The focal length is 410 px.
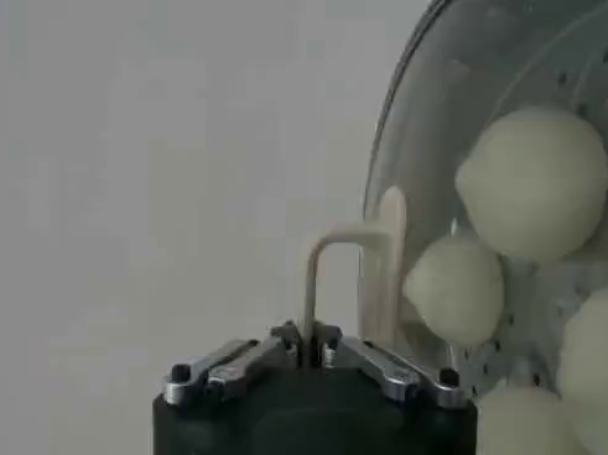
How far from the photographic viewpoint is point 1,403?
0.496 metres

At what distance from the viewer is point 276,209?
509mm

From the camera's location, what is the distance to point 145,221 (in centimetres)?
49.8

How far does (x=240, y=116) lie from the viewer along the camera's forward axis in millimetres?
490

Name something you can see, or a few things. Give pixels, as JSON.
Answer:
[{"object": "clear glass lid", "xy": [472, 62]}]

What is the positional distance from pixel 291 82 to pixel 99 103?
22.9cm

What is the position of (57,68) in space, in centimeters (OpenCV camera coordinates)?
(-28.9, -18.6, 46.6)

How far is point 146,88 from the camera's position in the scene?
477 millimetres

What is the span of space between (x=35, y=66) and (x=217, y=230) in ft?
0.935

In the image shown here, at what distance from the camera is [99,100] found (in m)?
0.473

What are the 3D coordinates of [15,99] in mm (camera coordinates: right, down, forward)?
(-339, -150, 464)

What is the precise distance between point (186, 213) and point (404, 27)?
35.0cm

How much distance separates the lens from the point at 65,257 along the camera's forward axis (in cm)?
49.2

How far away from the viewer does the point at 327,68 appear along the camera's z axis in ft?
1.621

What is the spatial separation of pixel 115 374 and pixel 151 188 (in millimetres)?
241
